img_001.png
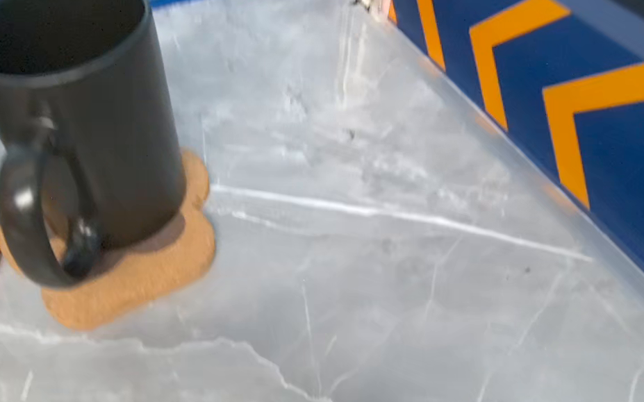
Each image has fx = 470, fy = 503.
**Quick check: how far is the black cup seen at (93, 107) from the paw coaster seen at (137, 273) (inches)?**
3.3 inches.

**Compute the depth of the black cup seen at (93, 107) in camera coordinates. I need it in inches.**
6.9 inches.

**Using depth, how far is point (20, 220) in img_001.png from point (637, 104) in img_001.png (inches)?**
12.7 inches.

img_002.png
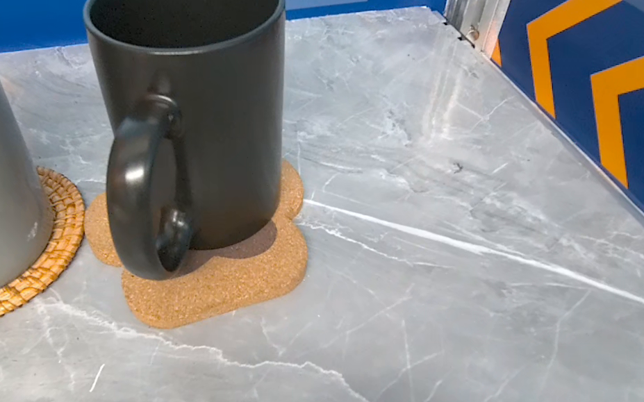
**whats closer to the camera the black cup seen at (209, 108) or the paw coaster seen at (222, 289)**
The black cup.

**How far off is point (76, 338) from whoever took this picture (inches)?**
7.5 inches.

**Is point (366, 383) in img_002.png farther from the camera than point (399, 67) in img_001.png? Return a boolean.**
False

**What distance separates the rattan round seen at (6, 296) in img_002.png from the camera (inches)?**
7.7 inches.

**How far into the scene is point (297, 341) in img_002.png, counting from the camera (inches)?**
7.9 inches.

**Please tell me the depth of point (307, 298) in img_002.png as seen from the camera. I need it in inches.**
8.6 inches.

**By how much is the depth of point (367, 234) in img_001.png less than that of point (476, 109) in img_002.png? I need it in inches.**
3.2 inches.

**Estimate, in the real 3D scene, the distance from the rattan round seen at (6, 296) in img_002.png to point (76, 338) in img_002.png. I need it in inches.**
1.6 inches.

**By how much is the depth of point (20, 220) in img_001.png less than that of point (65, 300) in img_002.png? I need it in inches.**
1.9 inches.

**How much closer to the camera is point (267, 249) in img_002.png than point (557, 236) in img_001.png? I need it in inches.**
1.5 inches.

